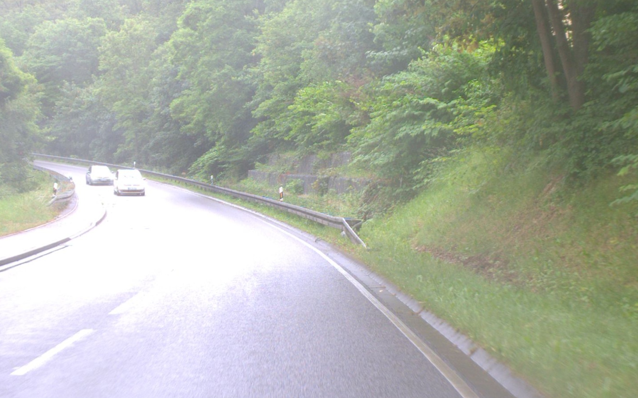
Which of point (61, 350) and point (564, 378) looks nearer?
point (564, 378)

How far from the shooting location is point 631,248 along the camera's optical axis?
22907mm

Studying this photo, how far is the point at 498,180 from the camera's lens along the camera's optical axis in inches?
1340

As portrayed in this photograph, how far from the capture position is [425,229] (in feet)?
123

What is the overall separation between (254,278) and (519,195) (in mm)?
9039

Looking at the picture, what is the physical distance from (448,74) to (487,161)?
7174mm

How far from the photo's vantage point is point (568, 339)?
13.7 metres

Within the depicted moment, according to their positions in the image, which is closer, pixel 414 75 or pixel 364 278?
pixel 364 278

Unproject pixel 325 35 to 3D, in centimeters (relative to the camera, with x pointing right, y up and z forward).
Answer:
(25, 683, 6423)

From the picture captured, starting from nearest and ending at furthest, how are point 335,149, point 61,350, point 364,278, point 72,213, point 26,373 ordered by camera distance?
point 26,373 → point 61,350 → point 364,278 → point 72,213 → point 335,149

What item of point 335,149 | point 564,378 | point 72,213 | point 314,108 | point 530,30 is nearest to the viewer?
point 564,378

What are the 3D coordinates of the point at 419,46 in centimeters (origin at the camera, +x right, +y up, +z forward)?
(328, 495, 5004)

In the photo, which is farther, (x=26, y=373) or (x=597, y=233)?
(x=597, y=233)

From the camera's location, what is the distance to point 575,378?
10.8m

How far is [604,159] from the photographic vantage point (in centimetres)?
2818

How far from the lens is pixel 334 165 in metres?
65.1

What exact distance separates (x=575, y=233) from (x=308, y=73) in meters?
48.7

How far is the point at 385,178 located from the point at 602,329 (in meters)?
32.8

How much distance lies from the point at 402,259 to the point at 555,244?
130 inches

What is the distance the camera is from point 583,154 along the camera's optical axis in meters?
28.7

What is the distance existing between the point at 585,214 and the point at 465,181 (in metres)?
12.1

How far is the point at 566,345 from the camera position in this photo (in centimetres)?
1244

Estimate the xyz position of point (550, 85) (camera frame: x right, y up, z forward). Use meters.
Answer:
(4.80, 2.34, 31.74)
